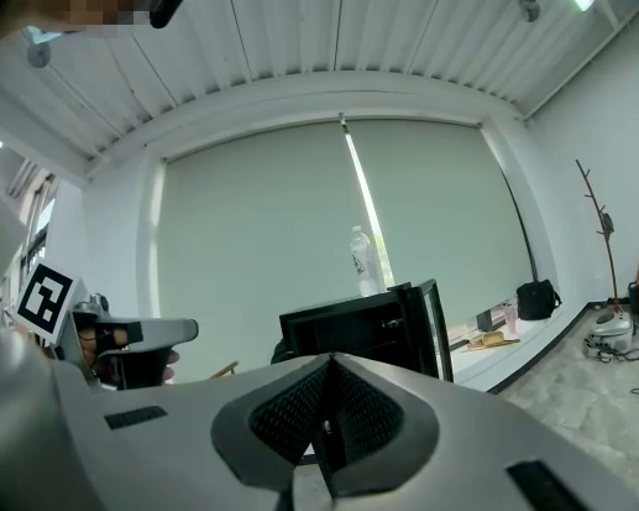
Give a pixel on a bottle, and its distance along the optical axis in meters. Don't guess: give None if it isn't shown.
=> [362, 260], 0.57 metres
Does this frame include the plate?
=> No.
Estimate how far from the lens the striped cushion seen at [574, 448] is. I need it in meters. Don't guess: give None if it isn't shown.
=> None
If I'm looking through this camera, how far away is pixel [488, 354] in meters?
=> 0.91 metres.
